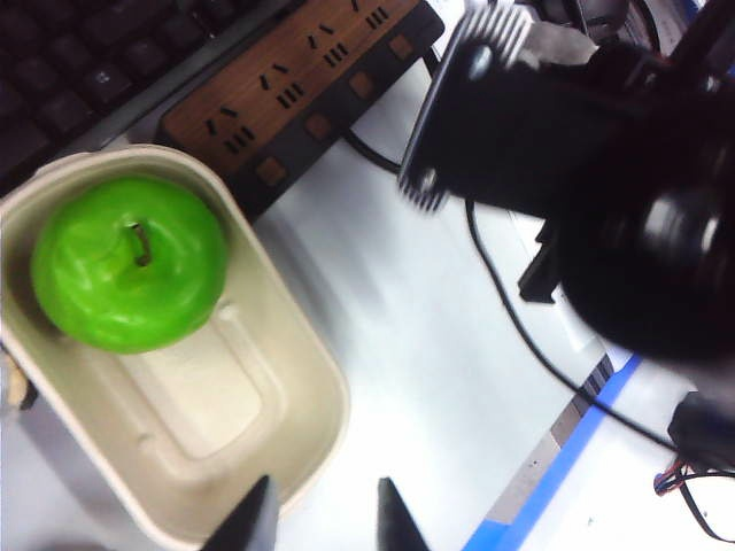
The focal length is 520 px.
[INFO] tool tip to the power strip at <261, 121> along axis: 0.231 meters
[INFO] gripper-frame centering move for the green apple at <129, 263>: Left by 0.095 meters; down by 0.021 meters
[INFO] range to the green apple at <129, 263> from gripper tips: 0.160 meters
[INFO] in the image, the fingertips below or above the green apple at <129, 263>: Below
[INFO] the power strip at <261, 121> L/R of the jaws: Left
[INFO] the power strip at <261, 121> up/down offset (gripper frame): Up by 0.014 meters
